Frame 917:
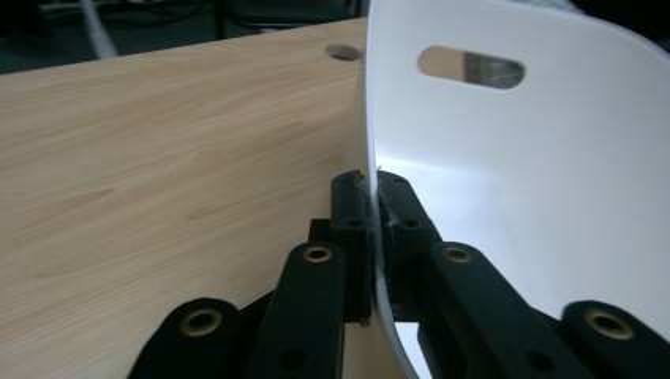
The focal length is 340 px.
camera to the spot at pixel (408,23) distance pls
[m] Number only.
0.231

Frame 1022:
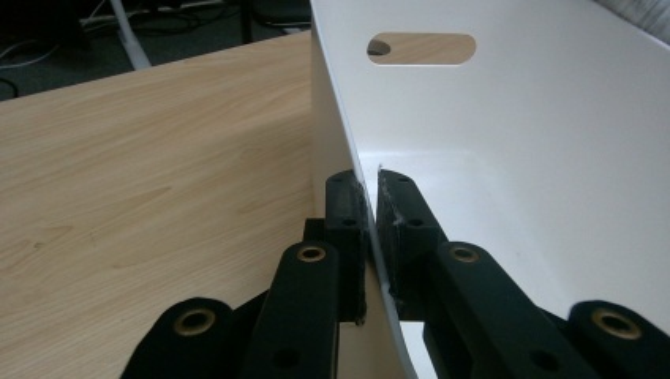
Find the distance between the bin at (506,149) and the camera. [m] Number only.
0.291

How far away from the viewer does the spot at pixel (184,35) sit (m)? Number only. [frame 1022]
1.730

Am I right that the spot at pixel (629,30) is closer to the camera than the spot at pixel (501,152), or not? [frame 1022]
yes

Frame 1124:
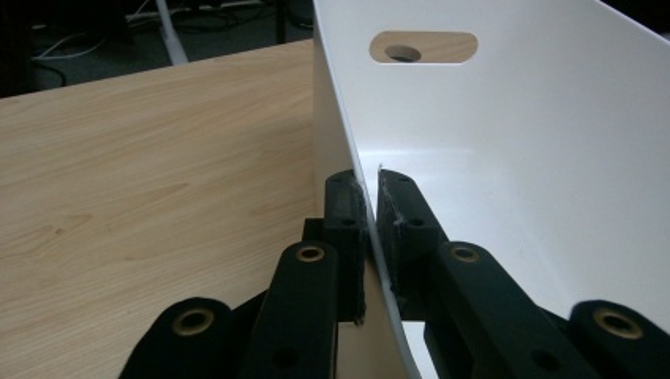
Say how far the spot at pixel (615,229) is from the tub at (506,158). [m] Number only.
0.102

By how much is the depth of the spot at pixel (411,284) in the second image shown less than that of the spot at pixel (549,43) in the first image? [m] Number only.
0.154

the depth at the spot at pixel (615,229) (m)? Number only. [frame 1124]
0.212

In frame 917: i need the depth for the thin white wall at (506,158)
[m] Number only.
0.284

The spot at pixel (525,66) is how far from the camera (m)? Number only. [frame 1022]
0.266

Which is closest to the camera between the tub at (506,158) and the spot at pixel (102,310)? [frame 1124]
spot at pixel (102,310)

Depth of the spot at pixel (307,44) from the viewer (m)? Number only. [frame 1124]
0.464

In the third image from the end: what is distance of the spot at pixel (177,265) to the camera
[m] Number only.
0.225

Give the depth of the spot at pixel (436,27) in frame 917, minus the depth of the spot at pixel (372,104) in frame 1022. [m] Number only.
-0.057

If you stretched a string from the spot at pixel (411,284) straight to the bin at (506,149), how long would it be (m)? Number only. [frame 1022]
0.254

